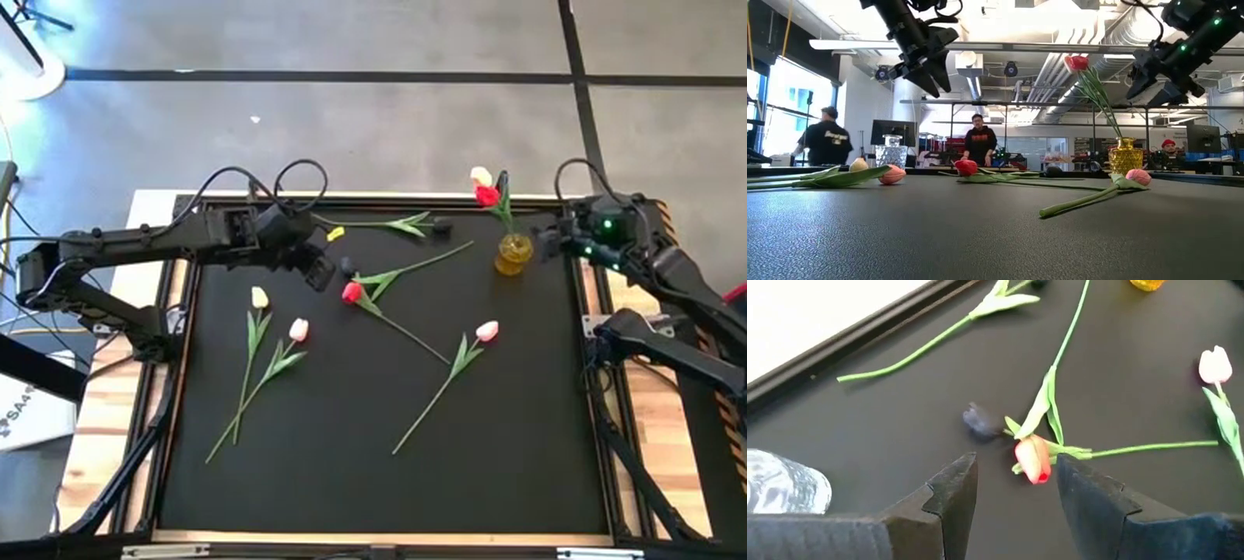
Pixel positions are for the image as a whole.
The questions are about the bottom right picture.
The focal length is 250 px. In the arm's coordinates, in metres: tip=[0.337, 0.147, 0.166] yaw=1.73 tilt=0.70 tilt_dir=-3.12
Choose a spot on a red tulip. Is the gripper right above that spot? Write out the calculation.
Red tulip: at (1034, 459)
Going straight down, the gripper lands at: (989, 493)
Offset right in the picture ≈ 0.042 m
Offset up in the picture ≈ 0.032 m
Picture right, in the arm's axes = (cos(yaw), sin(yaw)) = (cos(1.73), sin(1.73)) = (-0.159, 0.987)
Picture up, in the arm's axes = (-sin(yaw), cos(yaw)) = (-0.987, -0.159)
Move = offset right × picture right + offset up × picture up = 0.042 × (-0.159, 0.987) + 0.032 × (-0.987, -0.159) = (-0.038, 0.036) m
Goal = tip + move = (0.337, 0.147) + (-0.038, 0.036) = (0.299, 0.183) m
Length of the move = √((-0.038)² + 0.036²) = 0.052 m
Lined up (within 0.02 m)? 0.052 ≥ 0.02, so no
